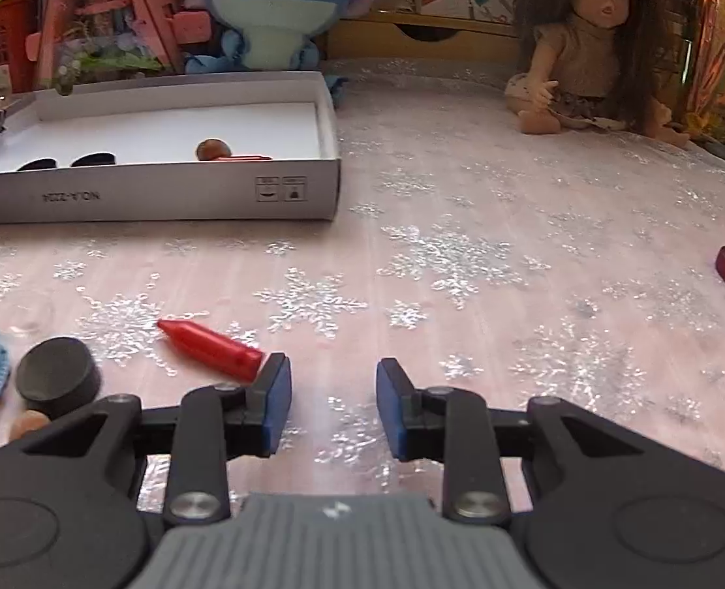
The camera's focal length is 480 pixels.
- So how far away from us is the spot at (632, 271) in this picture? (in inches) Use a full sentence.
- The camera is separated from the spot at (632, 271) by 9.8 in.
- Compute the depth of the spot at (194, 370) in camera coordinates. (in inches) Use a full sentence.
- Relative to the camera, the spot at (194, 370) sits at a depth of 6.9 in.
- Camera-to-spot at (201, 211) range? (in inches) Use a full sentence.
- The spot at (201, 211) sits 10.0 in from the camera.
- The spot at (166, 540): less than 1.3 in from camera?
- no
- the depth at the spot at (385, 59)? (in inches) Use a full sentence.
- As far as I can tell, the spot at (385, 59) is 20.5 in from the camera.
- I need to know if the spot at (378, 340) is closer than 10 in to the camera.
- yes
